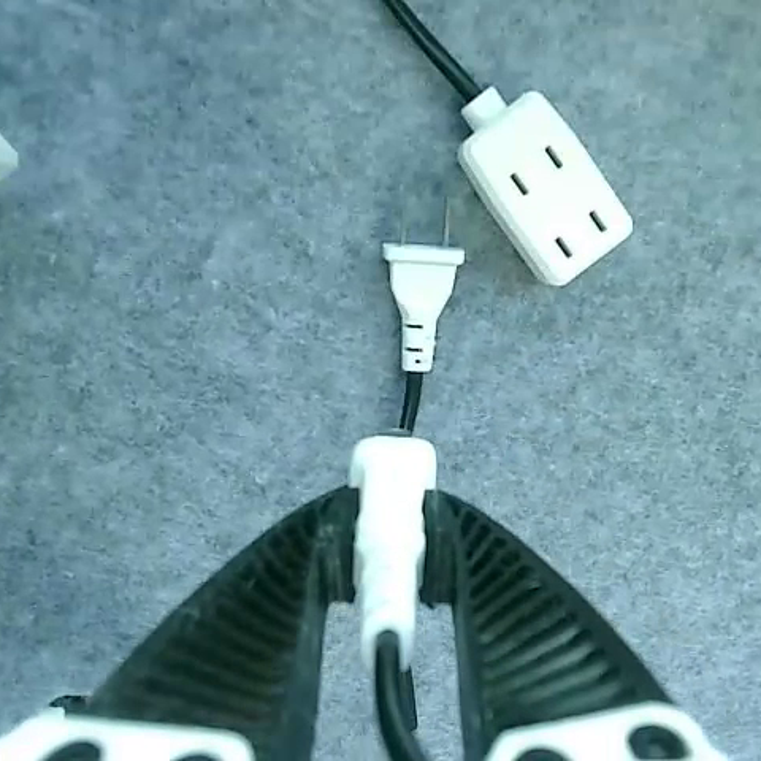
how far away is the loose two-prong plug from the camera in this shot
A. 46 centimetres
B. 21 centimetres
Answer:
B
What is the real-world size of the white outlet socket at its longest?
A. 10 centimetres
B. 6 centimetres
C. 18 centimetres
Answer:
B
Is the white outlet socket more than 4.1 centimetres in width?
A. Yes
B. No
Answer:
B
Kindly provide the distance between the white outlet socket at [546, 189] and the loose two-prong plug at [424, 286].
A. 8 centimetres
B. 2 centimetres
C. 4 centimetres
D. 1 centimetre
Answer:
C
